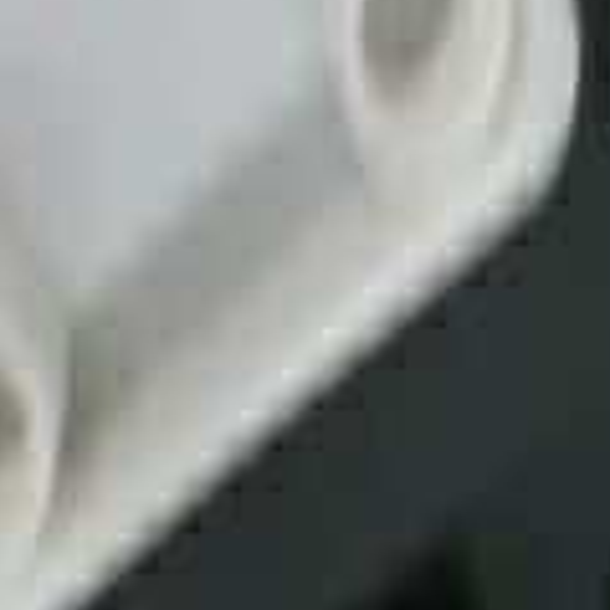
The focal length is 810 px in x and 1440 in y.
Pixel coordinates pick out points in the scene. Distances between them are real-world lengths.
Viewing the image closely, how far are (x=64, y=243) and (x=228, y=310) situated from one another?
40mm

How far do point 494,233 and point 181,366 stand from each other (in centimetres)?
7.7

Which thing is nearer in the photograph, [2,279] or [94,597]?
[2,279]

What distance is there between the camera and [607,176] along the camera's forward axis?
20.1 cm

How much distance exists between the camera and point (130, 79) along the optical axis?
6.95 inches

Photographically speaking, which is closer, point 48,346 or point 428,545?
point 48,346

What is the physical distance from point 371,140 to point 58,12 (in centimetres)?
7.3

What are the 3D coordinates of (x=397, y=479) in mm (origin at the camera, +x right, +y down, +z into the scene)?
(23, 24, 210)

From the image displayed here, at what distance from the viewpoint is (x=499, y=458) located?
213 millimetres

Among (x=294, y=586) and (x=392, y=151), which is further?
(x=294, y=586)

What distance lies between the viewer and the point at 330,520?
0.687ft

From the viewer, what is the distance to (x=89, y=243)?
0.183 m

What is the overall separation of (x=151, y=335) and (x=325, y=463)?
0.047 metres

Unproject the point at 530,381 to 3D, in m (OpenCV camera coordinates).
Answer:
(0.055, 0.010, 0.210)

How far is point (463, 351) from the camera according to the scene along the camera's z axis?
0.205 m

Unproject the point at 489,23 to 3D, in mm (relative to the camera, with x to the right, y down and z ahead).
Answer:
(42, -36, 188)

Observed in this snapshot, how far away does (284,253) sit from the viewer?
19.2 cm

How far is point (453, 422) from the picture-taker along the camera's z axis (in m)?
0.209

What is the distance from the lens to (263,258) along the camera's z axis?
0.191 m

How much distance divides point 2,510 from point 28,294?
0.032m

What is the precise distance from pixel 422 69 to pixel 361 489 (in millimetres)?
61
